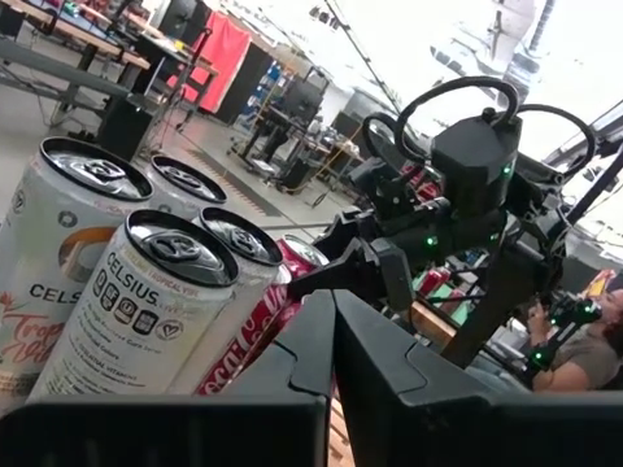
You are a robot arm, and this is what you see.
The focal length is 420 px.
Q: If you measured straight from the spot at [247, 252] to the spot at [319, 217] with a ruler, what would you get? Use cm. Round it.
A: They're about 522 centimetres apart.
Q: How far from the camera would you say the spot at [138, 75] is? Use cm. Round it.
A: 362 centimetres from the camera.
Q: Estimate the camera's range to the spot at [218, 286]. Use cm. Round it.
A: 17 centimetres, roughly.
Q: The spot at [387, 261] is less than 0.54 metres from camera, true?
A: Yes.
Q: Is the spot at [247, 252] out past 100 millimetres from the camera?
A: Yes.
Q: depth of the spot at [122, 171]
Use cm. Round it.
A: Around 21 centimetres.
